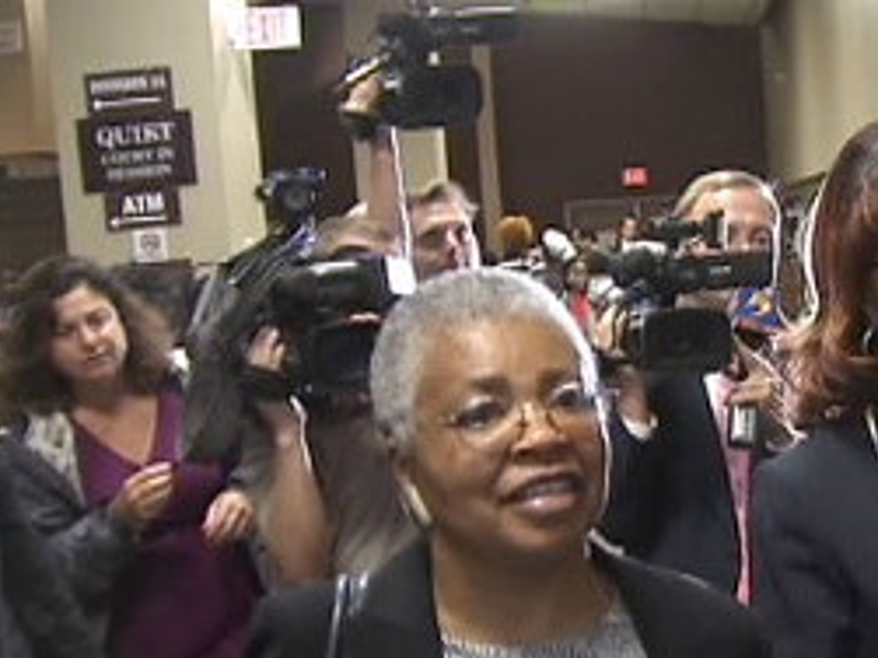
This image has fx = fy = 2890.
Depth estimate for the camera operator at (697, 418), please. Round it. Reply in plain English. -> The scene depth at the camera operator at (697, 418) is 429 cm.
